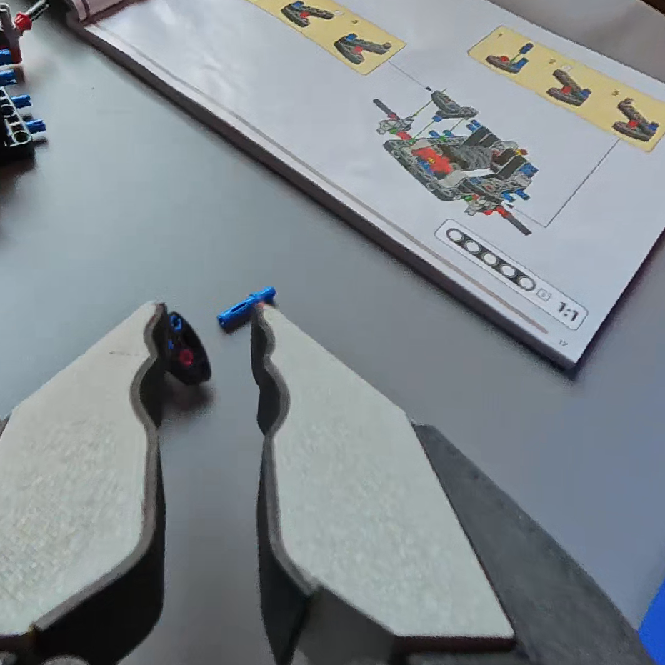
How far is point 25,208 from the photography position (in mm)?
204

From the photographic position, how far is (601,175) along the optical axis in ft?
0.968

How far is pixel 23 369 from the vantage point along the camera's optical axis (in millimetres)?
169

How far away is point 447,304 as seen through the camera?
0.235 meters

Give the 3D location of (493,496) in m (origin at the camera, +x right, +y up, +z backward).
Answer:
(0.022, -0.024, -0.088)

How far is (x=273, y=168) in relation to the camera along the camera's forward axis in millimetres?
251

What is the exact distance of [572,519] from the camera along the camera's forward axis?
19.8cm

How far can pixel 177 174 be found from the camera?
9.20 inches

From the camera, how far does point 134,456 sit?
82 millimetres

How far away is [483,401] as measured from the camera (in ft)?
0.701
